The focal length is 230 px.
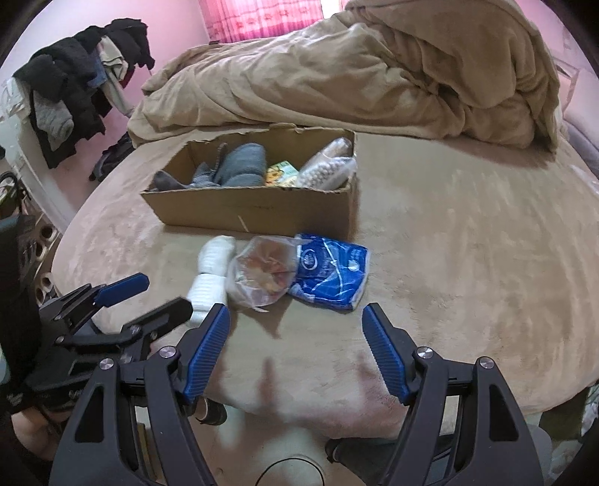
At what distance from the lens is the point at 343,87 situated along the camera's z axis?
0.34 metres

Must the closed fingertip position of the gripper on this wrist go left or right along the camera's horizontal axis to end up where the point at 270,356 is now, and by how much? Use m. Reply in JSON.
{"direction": "left", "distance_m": 0.023}

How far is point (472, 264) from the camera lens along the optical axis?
19.0cm

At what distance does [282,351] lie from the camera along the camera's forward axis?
0.19 m

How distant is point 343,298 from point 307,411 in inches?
4.11

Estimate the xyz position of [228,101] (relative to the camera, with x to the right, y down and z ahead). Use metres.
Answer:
(-0.154, -0.329, 0.438)

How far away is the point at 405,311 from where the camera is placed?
182 mm

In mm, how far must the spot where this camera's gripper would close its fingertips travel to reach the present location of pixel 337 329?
77

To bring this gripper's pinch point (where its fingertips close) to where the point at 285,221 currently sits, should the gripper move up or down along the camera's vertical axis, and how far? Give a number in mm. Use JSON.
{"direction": "up", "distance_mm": 60}

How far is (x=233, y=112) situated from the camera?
0.45m

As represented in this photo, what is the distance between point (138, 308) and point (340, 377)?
241 mm

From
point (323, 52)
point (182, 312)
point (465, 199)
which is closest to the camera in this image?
point (182, 312)

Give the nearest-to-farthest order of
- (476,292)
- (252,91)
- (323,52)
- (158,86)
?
1. (476,292)
2. (323,52)
3. (252,91)
4. (158,86)

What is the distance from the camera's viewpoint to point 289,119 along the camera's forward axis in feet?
1.36

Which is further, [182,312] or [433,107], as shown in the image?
[433,107]

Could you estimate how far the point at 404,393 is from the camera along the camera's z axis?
61 mm

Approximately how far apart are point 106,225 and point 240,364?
394 mm

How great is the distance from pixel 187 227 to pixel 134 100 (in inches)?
75.18

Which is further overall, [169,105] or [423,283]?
[169,105]

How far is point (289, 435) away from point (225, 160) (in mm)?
686

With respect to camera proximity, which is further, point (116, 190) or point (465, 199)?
point (116, 190)

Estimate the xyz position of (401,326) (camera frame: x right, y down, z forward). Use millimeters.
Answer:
(92, 70, 176)

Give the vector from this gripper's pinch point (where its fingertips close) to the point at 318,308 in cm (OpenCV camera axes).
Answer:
(2.0, 2.0, 7.2)

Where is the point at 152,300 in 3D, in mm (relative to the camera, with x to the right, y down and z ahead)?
(-170, 66, 231)

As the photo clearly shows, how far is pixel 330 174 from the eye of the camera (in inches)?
8.02

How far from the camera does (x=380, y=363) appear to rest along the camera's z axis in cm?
8.5

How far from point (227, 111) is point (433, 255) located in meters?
0.50
